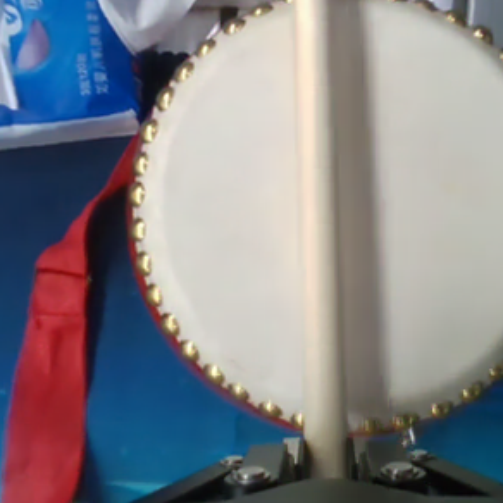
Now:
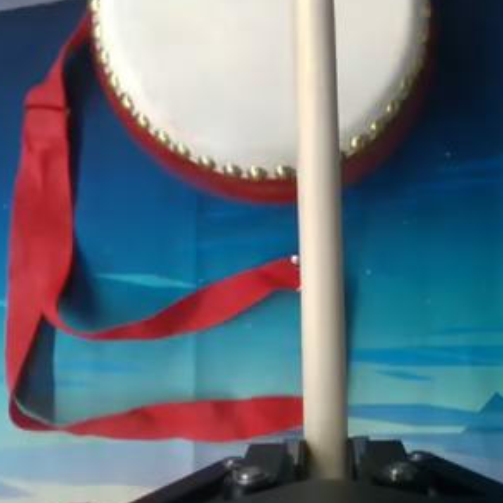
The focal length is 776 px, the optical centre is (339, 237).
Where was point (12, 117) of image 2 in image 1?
[18, 277]
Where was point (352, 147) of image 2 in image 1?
[463, 397]
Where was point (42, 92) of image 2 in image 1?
[58, 254]
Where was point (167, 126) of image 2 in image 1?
[224, 364]
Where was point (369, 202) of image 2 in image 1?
hidden
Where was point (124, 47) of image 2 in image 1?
[174, 257]
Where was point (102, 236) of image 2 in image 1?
[120, 434]
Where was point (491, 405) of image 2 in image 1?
out of view
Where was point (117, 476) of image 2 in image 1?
out of view
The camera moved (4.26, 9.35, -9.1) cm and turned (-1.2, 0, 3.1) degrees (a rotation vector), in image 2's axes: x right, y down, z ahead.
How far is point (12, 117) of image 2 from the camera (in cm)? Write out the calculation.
Same point in image 1: (18, 277)
Lens distortion: small
Without the rotation = (18, 277) rotated by (1.2, 0, -3.1) degrees = (21, 278)
Shift in y = 278 - 117 = 161 px
Pixels from centre = 278 - 237 = 41 px
Depth = (focal length * move down - pixels from centre * move ahead) / shift = (776 * 9.35 - 41 * (-9.1)) / 161 = (7255.6 - (-373.1)) / 161 = 7628.7 / 161 = 47.4 cm
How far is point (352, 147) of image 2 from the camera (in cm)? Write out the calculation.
Same point in image 1: (463, 397)
Lens distortion: small
Without the rotation = (463, 397) rotated by (1.2, 0, -3.1) degrees = (471, 373)
Shift in y = 373 - 147 = 226 px
Pixels from centre = 373 - 237 = 136 px
Depth = (focal length * move down - pixels from centre * move ahead) / shift = (776 * 9.35 - 136 * (-9.1)) / 226 = (7255.6 - (-1237.6)) / 226 = 8493.2 / 226 = 37.6 cm
